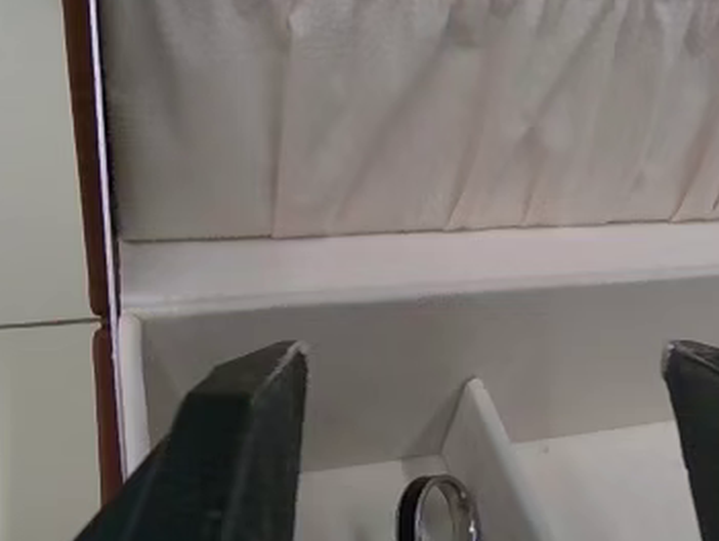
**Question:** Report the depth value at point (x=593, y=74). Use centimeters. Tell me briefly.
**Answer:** Depth: 16.1 centimeters.

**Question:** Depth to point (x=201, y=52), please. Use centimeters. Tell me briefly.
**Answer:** Estimated at 13.8 centimeters.

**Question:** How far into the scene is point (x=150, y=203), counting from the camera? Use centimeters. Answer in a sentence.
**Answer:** The camera is 15.0 centimeters from point (x=150, y=203).

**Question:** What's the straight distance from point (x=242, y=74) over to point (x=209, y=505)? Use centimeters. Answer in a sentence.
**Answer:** I get 9.4 centimeters.

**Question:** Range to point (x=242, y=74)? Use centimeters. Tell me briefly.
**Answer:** 14.2 centimeters.

